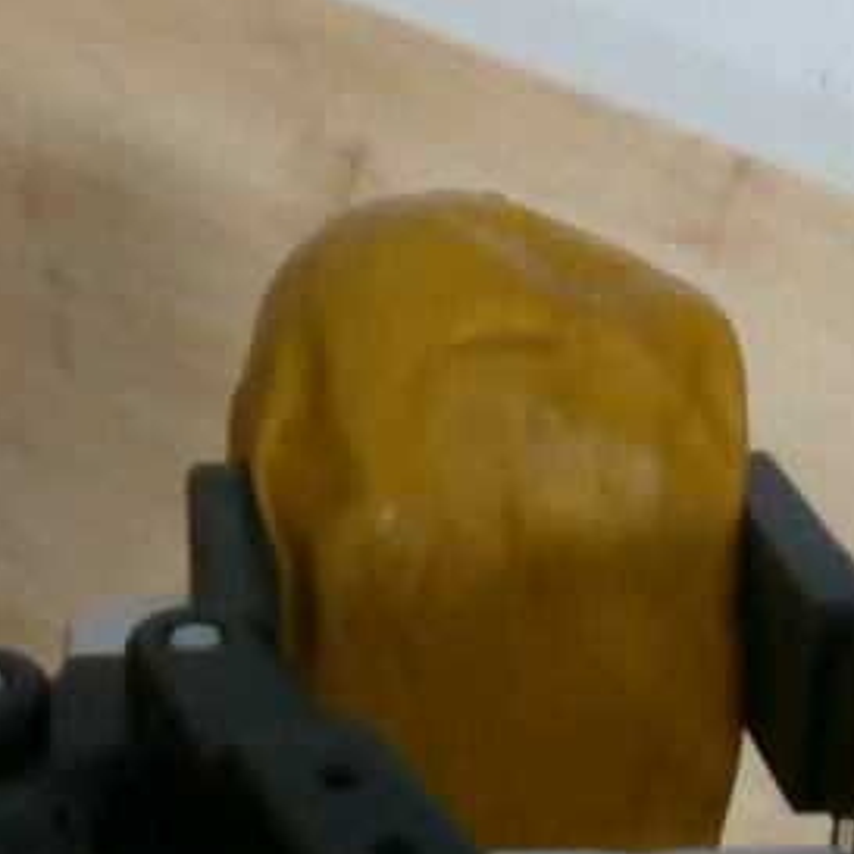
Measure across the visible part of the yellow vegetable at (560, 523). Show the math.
Actual span ≈ 4.4 cm
Opposite edges: (261, 514), (739, 529)
Span in pixels = √((739 - 261)² + (529 - 514)²) = 478 px
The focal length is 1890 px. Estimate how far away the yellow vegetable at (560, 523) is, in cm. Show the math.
Depth = focal length × actual span / span in pixels = 1890 × 4.4 / 478 = 17.4 cm
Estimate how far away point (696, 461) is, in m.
0.174
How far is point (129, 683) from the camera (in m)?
0.145
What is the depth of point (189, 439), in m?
0.320
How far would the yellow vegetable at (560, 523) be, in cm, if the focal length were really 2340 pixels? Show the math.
Depth = focal length × actual span / span in pixels = 2340 × 4.4 / 478 = 21.5 cm
